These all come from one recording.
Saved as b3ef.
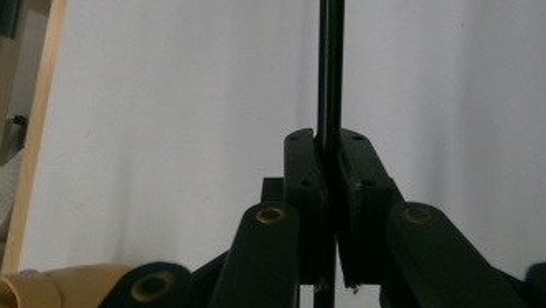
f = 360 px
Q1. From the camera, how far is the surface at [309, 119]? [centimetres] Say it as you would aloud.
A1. nineteen centimetres

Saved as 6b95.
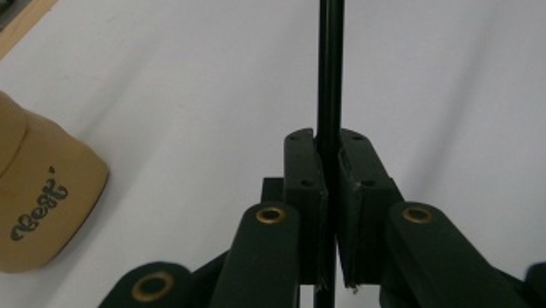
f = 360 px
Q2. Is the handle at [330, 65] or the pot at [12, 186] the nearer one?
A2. the handle

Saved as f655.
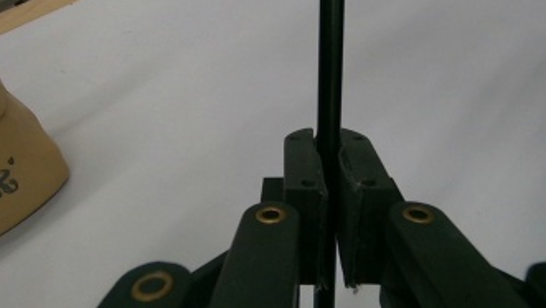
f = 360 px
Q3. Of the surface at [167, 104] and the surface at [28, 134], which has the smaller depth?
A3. the surface at [28, 134]

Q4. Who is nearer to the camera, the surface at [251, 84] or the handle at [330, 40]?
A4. the handle at [330, 40]

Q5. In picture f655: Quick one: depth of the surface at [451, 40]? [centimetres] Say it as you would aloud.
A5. twenty-six centimetres

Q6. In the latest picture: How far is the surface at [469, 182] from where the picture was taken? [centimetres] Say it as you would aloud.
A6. nineteen centimetres

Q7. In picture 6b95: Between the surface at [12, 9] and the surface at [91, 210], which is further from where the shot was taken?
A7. the surface at [12, 9]

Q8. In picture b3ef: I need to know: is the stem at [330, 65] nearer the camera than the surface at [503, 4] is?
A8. yep

